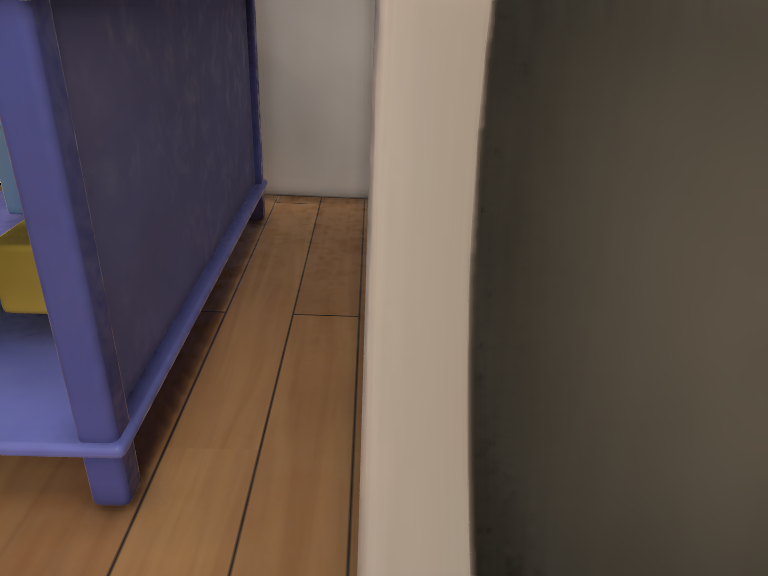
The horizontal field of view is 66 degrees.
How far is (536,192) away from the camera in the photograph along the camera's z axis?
0.223 m

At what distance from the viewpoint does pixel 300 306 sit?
3.632ft

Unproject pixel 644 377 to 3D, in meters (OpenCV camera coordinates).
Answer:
(0.058, 0.020, 0.133)

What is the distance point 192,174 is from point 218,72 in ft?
0.804

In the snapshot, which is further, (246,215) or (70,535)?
(246,215)

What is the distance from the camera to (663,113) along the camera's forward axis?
129 millimetres

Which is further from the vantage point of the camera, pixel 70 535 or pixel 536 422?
pixel 70 535

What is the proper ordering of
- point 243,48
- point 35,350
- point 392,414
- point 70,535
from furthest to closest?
point 243,48 > point 35,350 > point 70,535 > point 392,414

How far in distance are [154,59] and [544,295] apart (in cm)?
68.9

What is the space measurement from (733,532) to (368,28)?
59.91 inches

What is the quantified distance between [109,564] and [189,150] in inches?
22.28

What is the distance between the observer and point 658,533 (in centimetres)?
12.5

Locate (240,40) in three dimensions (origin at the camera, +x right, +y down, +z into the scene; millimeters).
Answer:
(-292, -504, 1212)

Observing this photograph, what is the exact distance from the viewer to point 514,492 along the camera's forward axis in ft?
0.785

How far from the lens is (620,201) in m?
0.149

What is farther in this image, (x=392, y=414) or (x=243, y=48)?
(x=243, y=48)

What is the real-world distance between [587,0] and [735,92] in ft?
0.294

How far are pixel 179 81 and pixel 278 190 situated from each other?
2.657 feet

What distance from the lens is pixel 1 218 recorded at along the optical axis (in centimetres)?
116.3

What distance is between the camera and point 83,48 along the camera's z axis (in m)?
0.554

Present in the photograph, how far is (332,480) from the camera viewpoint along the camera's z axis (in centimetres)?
72.7

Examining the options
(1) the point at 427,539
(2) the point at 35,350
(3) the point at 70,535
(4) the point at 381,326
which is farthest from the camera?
(2) the point at 35,350

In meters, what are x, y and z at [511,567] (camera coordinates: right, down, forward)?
(0.051, 0.113, 0.240)
